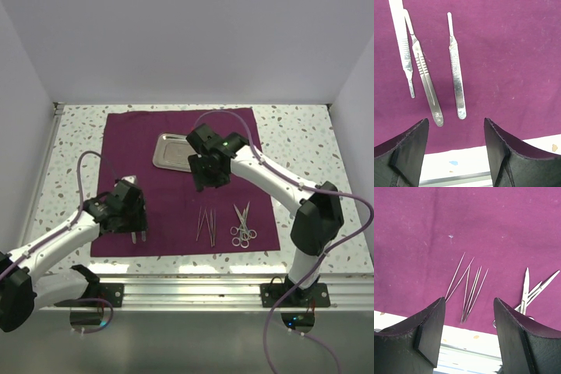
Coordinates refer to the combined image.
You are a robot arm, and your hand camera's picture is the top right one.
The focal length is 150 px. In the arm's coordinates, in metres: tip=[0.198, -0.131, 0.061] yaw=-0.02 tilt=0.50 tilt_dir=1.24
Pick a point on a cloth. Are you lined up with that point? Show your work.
Cloth: at (514, 58)
Going straight down, the gripper lands at: (451, 101)
Offset right in the image: about 0.076 m
Offset up in the image: about 0.052 m
Image right, in the arm's axes = (cos(yaw), sin(yaw)) = (cos(-0.02), sin(-0.02)) = (1.000, -0.020)
Image up, in the arm's axes = (-sin(yaw), cos(yaw)) = (0.020, 1.000)
Move = offset right * image right + offset up * image up = 0.076 * (1.000, -0.020) + 0.052 * (0.020, 1.000) = (0.077, 0.050) m
Goal = tip + move = (0.198, -0.131) + (0.077, 0.050) = (0.275, -0.081) m
Length of the move = sqrt(0.077^2 + 0.050^2) = 0.092 m
Lined up (within 0.02 m)? 0.092 >= 0.02, so no
